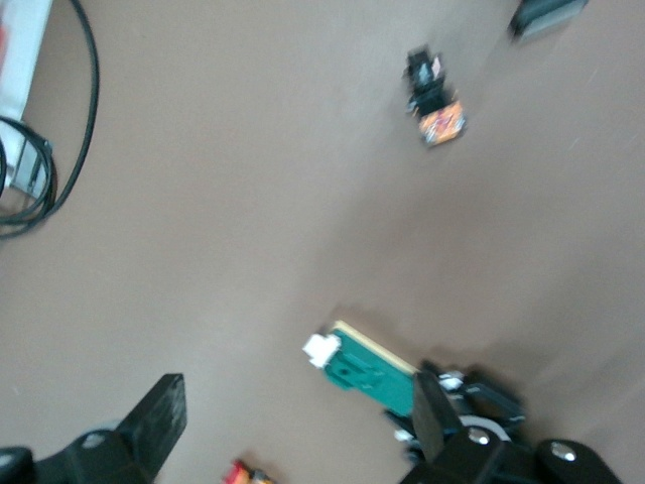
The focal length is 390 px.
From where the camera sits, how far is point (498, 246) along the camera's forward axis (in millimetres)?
377

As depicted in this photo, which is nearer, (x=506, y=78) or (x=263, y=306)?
(x=506, y=78)

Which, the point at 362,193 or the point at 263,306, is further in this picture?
the point at 263,306

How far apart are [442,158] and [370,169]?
0.223 feet

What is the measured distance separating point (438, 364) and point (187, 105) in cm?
38.1

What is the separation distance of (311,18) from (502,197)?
0.780 ft

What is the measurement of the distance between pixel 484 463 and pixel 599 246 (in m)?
0.346

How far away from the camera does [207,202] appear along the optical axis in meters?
0.421

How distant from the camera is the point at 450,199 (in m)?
0.372

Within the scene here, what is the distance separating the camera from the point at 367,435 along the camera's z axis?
0.475 m

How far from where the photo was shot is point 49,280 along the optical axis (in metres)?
0.494

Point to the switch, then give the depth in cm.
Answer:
[372, 370], 40.2 cm

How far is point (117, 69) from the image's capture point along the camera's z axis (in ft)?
1.293

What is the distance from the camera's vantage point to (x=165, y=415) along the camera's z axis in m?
0.132

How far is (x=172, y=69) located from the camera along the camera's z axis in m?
0.384

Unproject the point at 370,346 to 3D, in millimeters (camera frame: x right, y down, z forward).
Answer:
(49, 111, 423)

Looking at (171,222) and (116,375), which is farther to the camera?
(116,375)

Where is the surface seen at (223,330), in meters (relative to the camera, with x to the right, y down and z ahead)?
(-0.122, 0.104, 0.467)
